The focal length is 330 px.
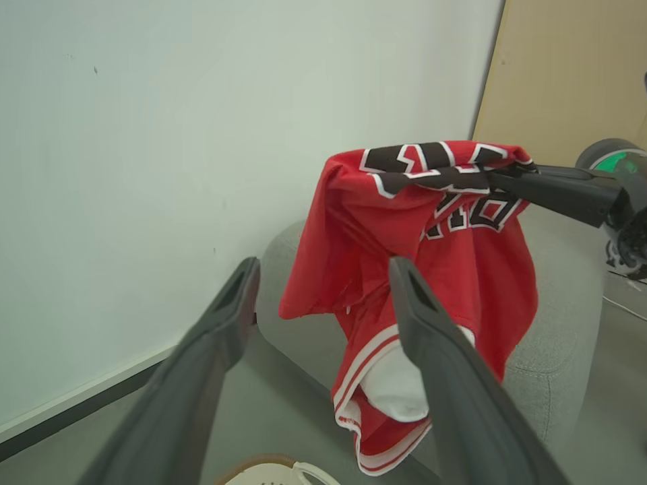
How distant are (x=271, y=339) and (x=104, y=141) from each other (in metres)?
0.447

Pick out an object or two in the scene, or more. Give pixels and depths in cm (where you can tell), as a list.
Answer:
- seat (564, 324): 45.4 cm
- jersey (442, 262)

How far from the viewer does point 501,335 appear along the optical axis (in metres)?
0.260

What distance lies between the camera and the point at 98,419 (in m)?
0.606

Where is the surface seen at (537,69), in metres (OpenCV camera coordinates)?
(0.682, -0.553, 1.036)

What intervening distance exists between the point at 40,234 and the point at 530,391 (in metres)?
0.716

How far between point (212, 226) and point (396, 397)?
1.842 ft

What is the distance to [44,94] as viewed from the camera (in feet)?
1.443

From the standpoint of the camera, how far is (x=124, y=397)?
65.4 centimetres

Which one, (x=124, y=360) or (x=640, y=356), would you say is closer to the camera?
(x=124, y=360)

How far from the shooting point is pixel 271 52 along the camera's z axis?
2.229ft

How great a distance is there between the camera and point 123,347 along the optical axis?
25.06 inches

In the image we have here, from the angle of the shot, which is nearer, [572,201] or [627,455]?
[572,201]

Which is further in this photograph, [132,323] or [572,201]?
[132,323]

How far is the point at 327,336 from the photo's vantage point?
21.23 inches

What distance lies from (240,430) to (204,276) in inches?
13.04

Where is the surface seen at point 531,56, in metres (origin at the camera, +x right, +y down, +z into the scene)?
(0.664, -0.593, 1.039)

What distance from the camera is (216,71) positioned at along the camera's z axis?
1.998ft
